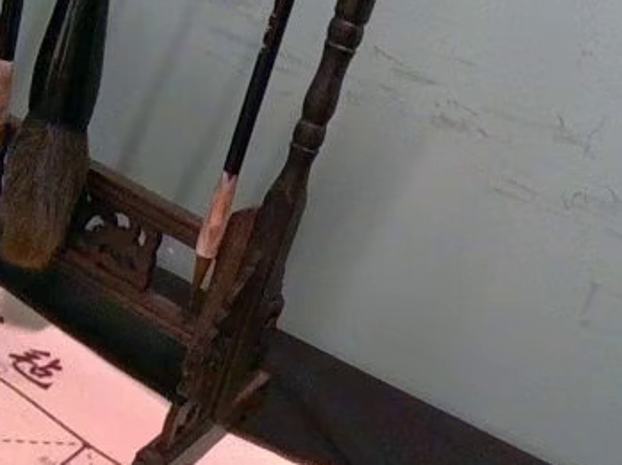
[INFO] point (590, 432) depth value: 0.394 m
[INFO] range to point (43, 307): 0.388 m
[INFO] lens-to-point (341, 66) distance: 0.263 m
[INFO] straight-line distance point (188, 98) to point (43, 307): 0.150 m
[INFO] Euclidean distance point (590, 432) to point (341, 66): 0.269 m
[INFO] point (52, 316) observed depth: 0.381 m
[INFO] excess range of point (188, 98) relative to point (596, 300): 0.064 m
[INFO] camera range to point (391, 348): 0.426 m
